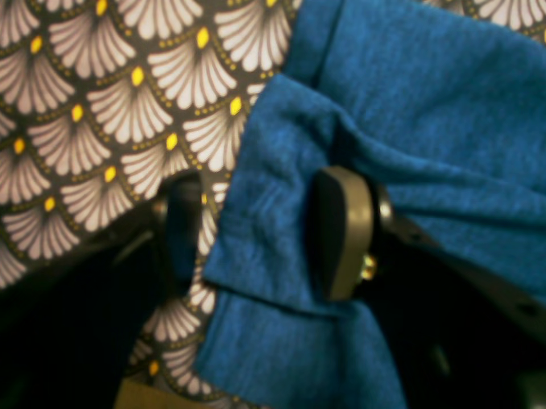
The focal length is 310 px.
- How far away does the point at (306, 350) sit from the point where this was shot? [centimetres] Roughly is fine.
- It's 12 cm away.
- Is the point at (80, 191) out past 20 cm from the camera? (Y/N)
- N
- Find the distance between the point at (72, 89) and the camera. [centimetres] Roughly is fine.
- Estimated at 12 cm.
